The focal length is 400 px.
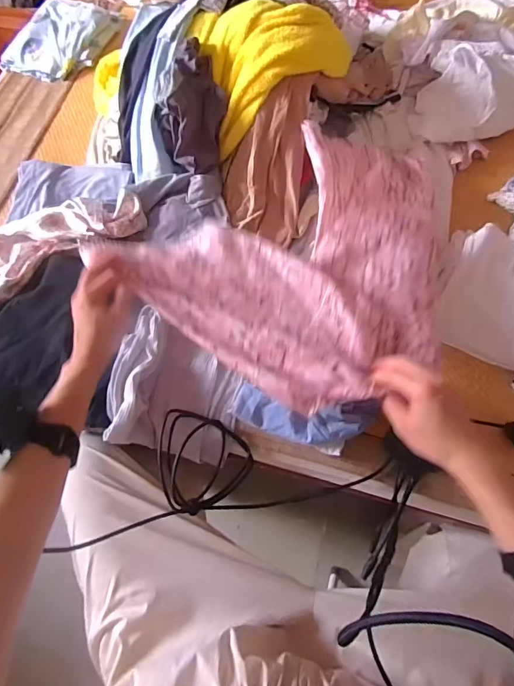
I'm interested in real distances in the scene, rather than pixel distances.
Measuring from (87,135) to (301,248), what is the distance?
0.544m

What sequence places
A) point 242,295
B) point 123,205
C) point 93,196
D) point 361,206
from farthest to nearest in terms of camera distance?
1. point 93,196
2. point 123,205
3. point 361,206
4. point 242,295

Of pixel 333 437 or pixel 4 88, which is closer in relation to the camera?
pixel 333 437

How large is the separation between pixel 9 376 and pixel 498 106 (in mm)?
983

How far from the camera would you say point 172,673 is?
431mm

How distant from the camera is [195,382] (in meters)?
0.627

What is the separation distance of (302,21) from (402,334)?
20.20 inches

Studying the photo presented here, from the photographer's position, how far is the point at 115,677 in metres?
0.472

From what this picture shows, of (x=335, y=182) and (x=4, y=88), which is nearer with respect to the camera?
(x=335, y=182)

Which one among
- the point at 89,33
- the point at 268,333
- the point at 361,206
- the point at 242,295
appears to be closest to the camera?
the point at 268,333

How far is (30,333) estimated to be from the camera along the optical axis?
0.655m

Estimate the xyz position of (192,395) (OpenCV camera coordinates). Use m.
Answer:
(-0.098, 0.077, 0.624)

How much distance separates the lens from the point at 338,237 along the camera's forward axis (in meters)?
0.587

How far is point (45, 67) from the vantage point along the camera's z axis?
0.867m

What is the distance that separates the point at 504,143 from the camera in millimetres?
790

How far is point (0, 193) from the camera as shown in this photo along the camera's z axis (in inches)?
30.88

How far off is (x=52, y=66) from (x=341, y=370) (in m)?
0.955

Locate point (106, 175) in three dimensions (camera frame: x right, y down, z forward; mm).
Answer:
(-285, -319, 739)

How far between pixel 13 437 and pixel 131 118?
57.4 centimetres

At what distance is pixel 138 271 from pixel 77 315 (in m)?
0.099

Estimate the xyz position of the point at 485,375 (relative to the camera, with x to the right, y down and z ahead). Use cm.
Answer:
(34.8, 4.7, 62.5)

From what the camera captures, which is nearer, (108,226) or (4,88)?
(108,226)

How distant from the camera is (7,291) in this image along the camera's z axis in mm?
663
